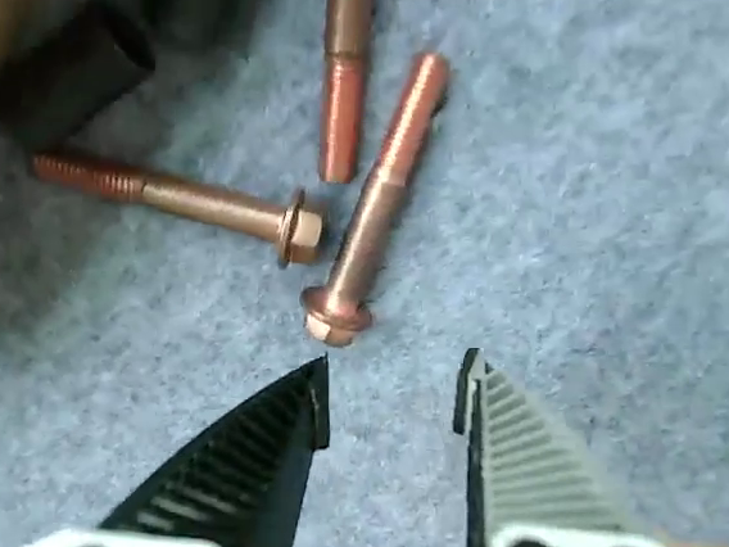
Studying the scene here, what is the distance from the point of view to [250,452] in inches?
3.79

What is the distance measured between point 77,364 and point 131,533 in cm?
10.6

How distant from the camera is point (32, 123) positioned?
0.127 metres

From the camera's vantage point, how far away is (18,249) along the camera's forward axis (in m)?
0.151

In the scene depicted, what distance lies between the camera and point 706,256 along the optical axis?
152mm

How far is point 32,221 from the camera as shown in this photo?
0.148 meters

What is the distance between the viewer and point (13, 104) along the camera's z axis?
125 mm

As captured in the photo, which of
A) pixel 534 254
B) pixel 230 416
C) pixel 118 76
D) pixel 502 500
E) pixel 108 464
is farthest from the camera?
pixel 108 464

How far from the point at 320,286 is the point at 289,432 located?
2.15 inches

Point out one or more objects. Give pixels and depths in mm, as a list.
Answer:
- loose black sleeve (72, 66): 121 mm
- copper bolt (372, 209): 140 mm

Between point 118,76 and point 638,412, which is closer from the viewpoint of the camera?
point 118,76

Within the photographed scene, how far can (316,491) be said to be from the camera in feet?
0.614

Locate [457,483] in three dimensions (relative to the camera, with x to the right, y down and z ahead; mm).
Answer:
(30, 67, 185)

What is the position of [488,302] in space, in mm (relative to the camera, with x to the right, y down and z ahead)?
(33, 8, 157)

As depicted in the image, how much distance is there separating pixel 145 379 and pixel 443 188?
0.101 m

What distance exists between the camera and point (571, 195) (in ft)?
0.474

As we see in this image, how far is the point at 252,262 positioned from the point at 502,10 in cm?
8.4

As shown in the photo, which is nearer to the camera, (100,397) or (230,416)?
(230,416)
